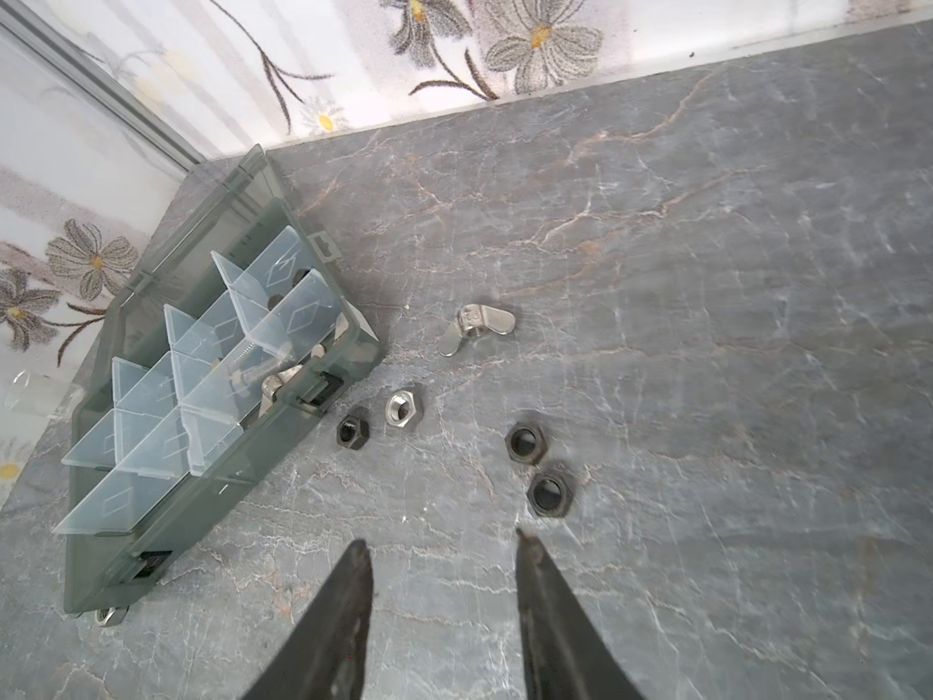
If the silver nut at (401, 409) were moved slightly leftward in the frame, would it get farther from the hex nut at (549, 487) in the image?
Answer:
yes
A tight bounding box around the silver nut at (401, 409) must grow to also include the hex nut at (549, 487). Which side edge has to be pushed outward, the right or left one?
Answer:
right
Scanning the image from left to right, would you reach the black nut at (526, 443) before or after the gripper?
Answer:
after
